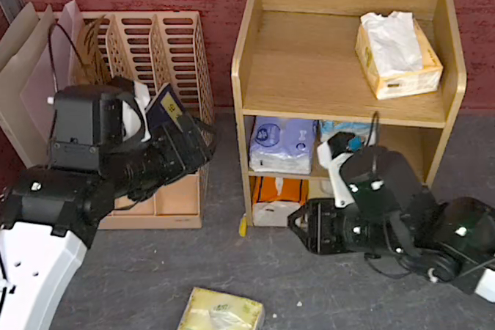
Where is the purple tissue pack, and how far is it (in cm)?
(277, 144), 86.9 cm
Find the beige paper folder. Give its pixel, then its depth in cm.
(23, 50), 89.9 cm
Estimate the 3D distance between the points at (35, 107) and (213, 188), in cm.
37.8
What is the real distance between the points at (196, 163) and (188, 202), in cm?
40.8
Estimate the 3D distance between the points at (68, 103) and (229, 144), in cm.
36.0
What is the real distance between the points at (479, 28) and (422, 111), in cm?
41.4
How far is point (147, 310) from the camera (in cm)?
92.3
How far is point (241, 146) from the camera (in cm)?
85.7
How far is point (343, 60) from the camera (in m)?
0.855
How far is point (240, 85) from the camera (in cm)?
75.3
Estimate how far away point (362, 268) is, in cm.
98.4
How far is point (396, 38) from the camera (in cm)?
80.5
